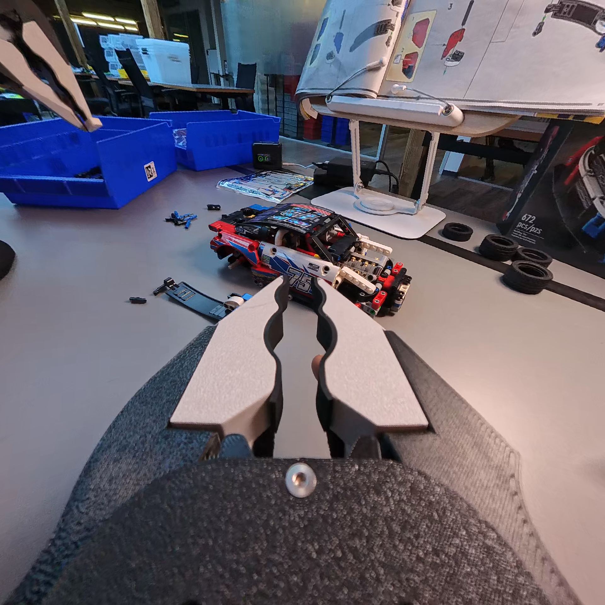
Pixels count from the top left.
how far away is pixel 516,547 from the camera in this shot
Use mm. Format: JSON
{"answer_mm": 45}
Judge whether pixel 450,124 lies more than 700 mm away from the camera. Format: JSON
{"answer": false}
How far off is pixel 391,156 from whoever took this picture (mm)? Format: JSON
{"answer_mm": 3967}
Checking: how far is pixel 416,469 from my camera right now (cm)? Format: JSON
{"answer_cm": 5.1}
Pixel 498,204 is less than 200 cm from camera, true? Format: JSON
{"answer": false}
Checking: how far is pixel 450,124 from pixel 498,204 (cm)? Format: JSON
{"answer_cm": 296.9}
